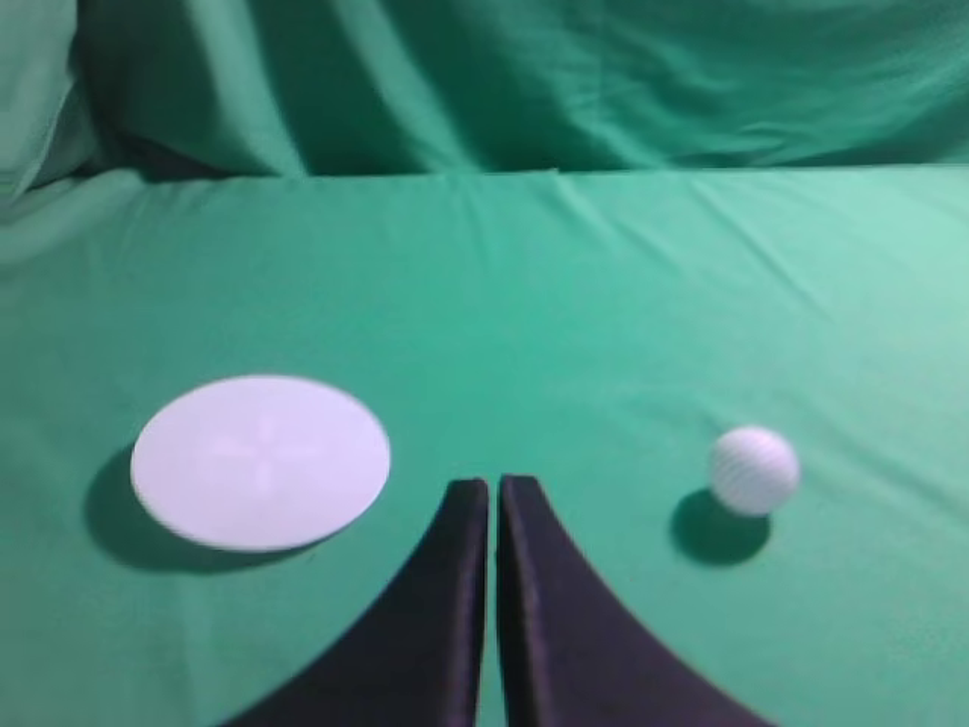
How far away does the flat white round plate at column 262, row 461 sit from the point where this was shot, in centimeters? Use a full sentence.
In camera coordinates, the flat white round plate at column 262, row 461 has a depth of 36.1 centimeters.

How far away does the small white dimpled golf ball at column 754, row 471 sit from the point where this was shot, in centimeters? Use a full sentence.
In camera coordinates, the small white dimpled golf ball at column 754, row 471 has a depth of 33.0 centimeters.

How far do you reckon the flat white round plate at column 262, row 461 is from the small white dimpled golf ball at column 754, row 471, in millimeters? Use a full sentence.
Measured point to point, the flat white round plate at column 262, row 461 and the small white dimpled golf ball at column 754, row 471 are 228 millimeters apart.

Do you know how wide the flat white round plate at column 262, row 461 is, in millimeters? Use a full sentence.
The real width of the flat white round plate at column 262, row 461 is roughly 118 millimeters.

